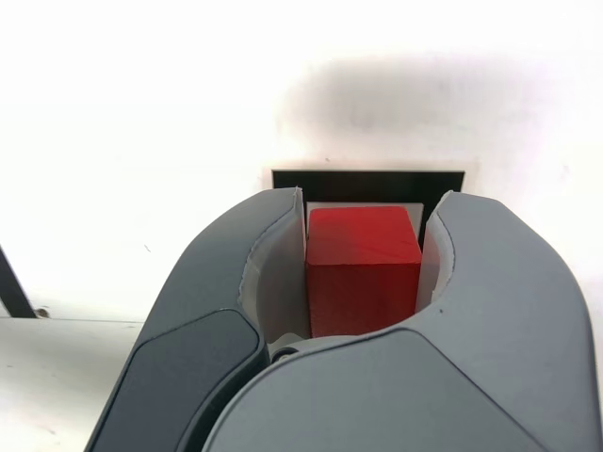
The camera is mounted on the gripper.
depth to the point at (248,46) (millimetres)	161
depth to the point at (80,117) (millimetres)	181
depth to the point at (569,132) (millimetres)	172
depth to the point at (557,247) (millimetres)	203
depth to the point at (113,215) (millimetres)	208
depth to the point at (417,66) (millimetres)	161
